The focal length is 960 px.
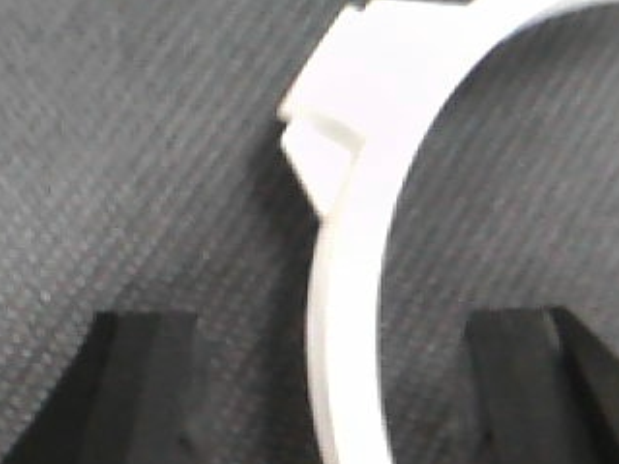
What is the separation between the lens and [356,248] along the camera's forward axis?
0.11m

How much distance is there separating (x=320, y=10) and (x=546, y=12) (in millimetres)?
34

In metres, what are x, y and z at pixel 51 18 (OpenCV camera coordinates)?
(-0.036, -0.030, 0.133)

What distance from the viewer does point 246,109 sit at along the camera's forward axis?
13.5 cm

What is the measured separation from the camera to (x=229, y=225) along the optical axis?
5.28 inches

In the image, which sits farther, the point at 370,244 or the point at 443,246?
the point at 443,246

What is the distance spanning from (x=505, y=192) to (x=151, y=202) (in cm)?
5.1

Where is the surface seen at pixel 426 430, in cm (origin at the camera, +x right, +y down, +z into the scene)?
(1.6, 2.7, 13.6)

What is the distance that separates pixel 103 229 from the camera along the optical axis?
132 mm

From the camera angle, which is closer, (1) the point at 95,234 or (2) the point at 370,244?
(2) the point at 370,244

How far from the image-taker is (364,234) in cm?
10.7

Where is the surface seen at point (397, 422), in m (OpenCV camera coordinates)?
(0.012, 0.026, 0.135)

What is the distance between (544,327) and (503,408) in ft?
0.05

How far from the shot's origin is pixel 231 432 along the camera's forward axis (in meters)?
0.13

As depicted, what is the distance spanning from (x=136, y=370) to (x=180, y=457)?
0.040ft

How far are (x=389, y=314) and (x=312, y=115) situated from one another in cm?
3.1

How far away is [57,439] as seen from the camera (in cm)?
9.0

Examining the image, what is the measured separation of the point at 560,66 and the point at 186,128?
5.6cm

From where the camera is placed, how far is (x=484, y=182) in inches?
5.47

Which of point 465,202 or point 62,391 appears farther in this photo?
point 465,202

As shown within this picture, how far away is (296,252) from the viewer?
0.14m
